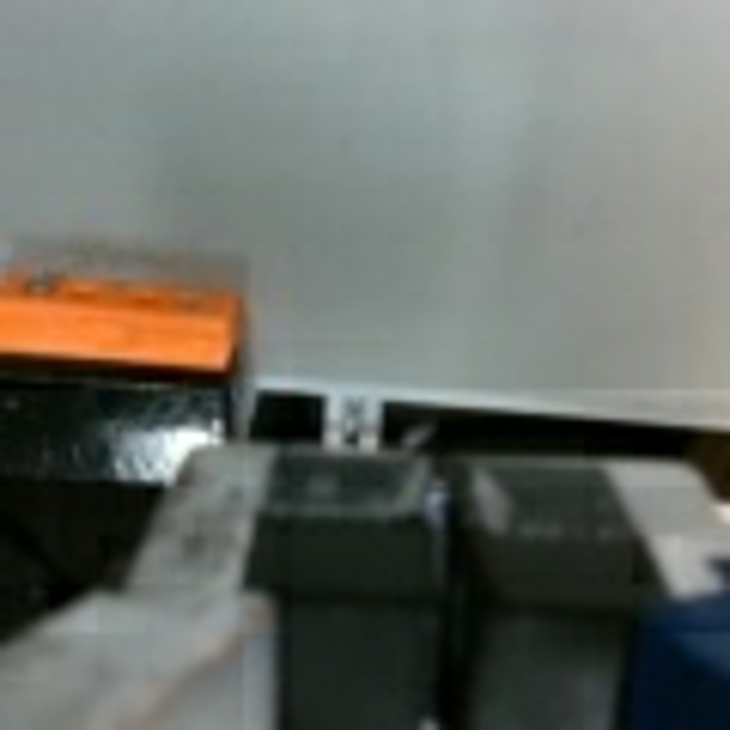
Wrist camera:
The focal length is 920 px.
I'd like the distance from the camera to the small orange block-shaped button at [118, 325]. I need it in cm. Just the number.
21.9
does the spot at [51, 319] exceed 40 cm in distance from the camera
No.
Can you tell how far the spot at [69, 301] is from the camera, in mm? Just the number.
217
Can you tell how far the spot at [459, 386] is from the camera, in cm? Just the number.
24.4
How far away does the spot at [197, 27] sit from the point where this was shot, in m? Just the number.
0.200
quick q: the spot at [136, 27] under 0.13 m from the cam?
No.
